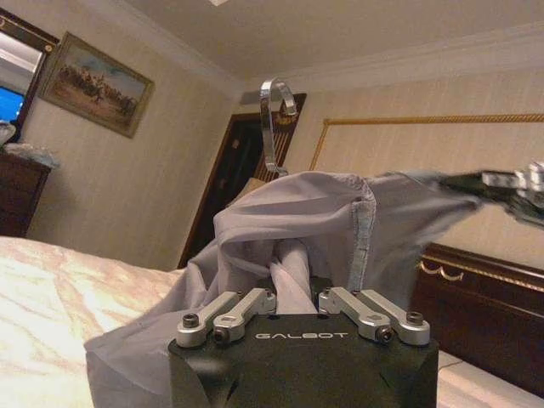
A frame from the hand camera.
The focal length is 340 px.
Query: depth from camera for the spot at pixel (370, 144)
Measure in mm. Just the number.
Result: 2462
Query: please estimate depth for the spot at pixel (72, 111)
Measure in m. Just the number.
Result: 2.97
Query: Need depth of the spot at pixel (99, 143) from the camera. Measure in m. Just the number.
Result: 3.16
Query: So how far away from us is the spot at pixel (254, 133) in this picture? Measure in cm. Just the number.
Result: 369
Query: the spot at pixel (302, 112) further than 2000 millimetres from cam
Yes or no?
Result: Yes.
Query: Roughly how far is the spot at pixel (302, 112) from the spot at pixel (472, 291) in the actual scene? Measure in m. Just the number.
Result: 2.07
